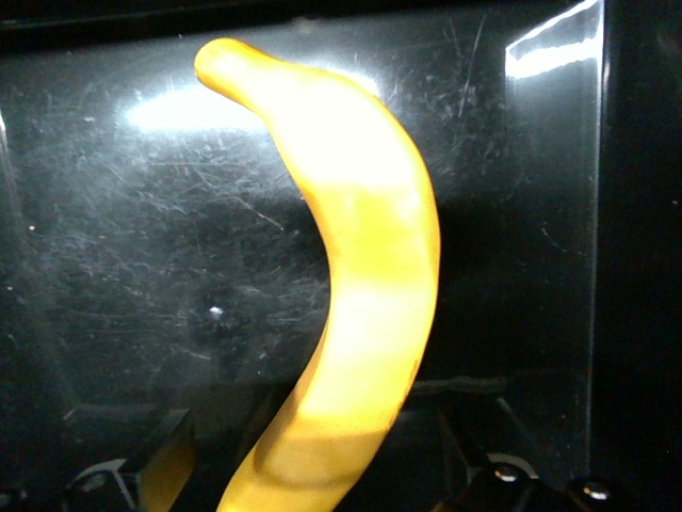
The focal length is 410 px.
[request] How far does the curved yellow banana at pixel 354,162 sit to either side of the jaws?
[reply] Probably 1.3 cm to the right.
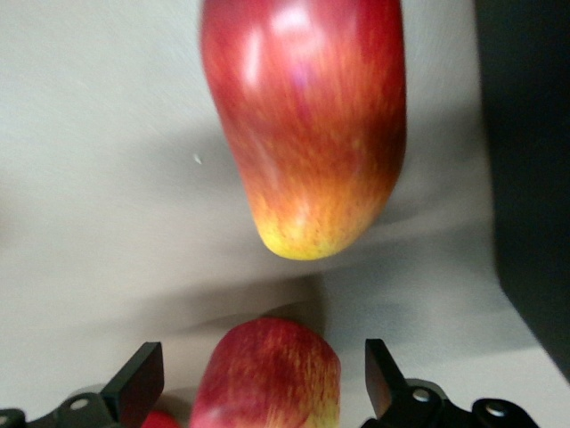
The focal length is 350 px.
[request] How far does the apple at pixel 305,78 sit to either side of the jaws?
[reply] Probably 1.5 cm to the right.
